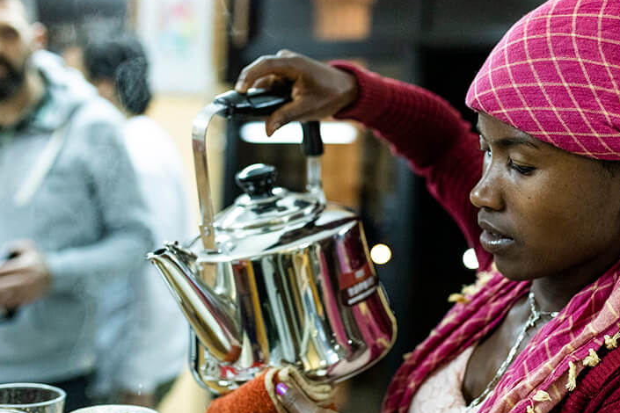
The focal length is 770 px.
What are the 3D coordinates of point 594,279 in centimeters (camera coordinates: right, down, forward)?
(32, 8, 84)

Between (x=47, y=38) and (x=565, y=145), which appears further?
(x=47, y=38)

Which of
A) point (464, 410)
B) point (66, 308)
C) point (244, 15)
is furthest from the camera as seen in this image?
point (244, 15)

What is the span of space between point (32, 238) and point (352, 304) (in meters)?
1.29

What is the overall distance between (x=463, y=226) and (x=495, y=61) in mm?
387

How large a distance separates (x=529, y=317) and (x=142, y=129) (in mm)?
1692

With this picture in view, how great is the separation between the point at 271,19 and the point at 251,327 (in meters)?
2.10

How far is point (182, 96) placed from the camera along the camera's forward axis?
2869 mm

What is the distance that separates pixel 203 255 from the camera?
847 millimetres

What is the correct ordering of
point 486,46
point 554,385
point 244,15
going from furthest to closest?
point 244,15 → point 486,46 → point 554,385

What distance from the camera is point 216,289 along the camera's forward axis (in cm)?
84

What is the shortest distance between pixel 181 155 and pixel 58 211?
0.91 metres

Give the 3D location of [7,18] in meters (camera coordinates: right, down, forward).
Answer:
(-0.76, -0.47, 2.01)

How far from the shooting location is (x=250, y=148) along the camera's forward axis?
9.51 ft

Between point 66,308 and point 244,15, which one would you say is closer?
point 66,308

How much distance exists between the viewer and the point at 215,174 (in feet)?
9.68

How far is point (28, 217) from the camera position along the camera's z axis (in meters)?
1.95

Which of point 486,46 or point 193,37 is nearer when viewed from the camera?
point 486,46

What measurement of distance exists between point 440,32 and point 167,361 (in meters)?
1.33

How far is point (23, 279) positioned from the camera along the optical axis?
5.85ft

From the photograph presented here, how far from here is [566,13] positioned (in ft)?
2.44

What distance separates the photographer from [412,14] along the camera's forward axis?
99.1 inches

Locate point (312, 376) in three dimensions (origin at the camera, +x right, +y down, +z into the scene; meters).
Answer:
(0.00, 0.19, 0.86)
